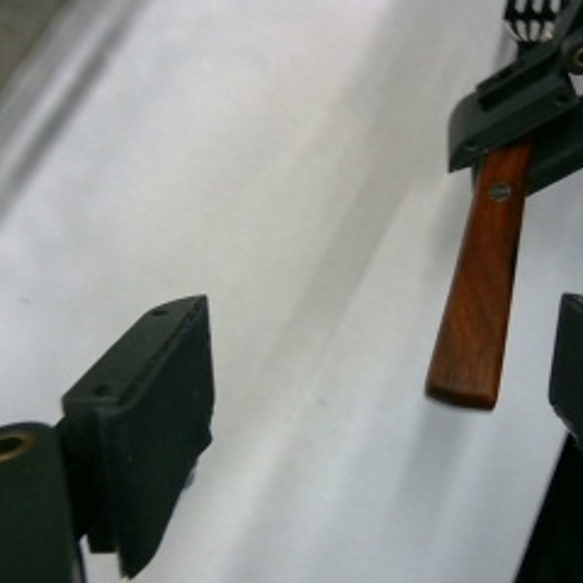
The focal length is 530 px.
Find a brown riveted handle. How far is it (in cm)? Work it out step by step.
Pixel: (465, 368)
Edge pixels: (458, 267), (513, 276)
Size in the image = √((513 - 458)² + (276 - 267)²) = 56 px
Actual size ≈ 1.4 cm
Distance = focal length · actual size / size in the image = 530 · 1.4 / 56 = 13.2 cm
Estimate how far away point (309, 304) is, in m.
0.20
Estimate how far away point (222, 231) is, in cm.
19.7
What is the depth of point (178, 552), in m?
0.17
